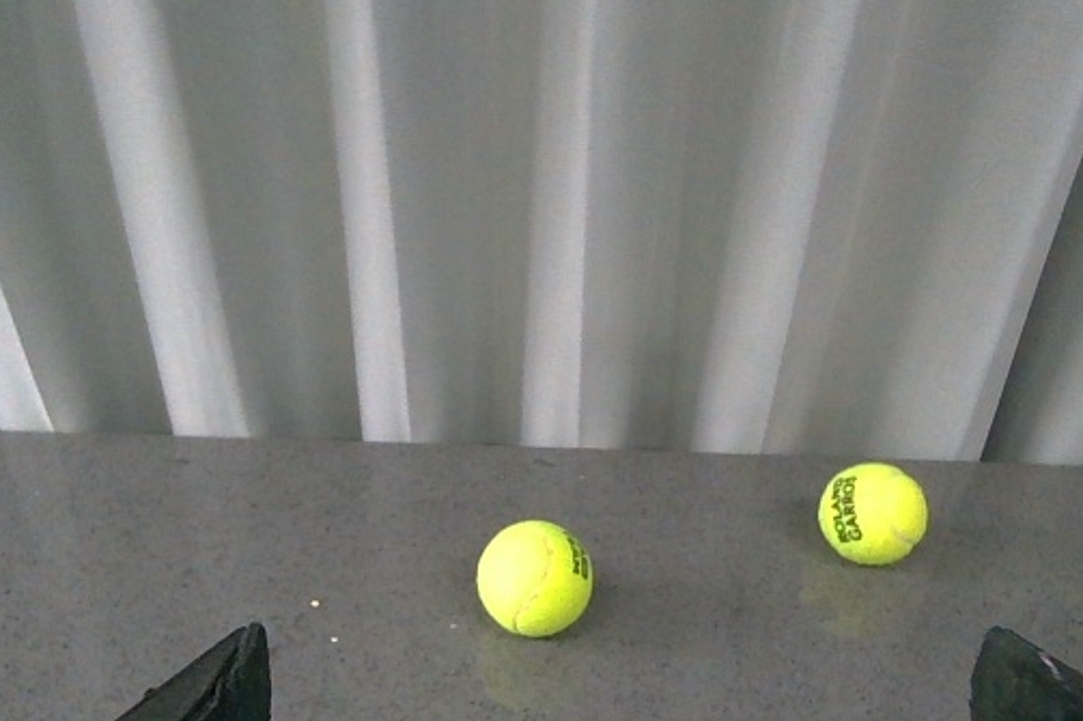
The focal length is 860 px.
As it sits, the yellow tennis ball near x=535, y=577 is 62 millimeters tall.
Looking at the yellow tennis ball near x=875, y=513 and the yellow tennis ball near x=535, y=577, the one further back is the yellow tennis ball near x=875, y=513.
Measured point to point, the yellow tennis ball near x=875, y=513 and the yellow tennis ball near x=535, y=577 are 240 millimeters apart.
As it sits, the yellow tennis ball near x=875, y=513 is 63 millimeters tall.
